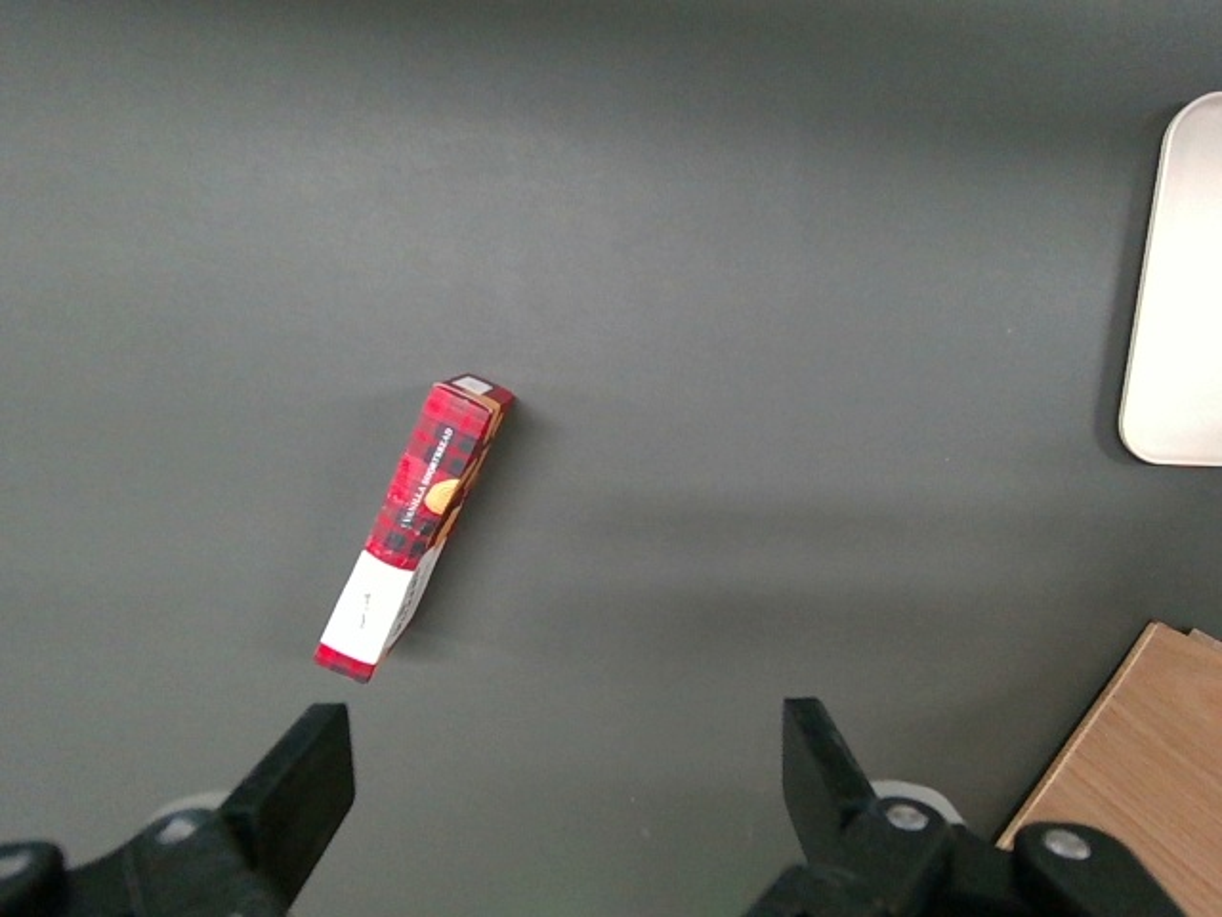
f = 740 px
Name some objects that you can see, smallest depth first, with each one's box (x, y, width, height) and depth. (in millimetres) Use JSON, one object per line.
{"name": "red white box", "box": [315, 374, 199, 308], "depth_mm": 473}
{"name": "white plastic tray", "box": [1119, 92, 103, 374], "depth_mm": 559}

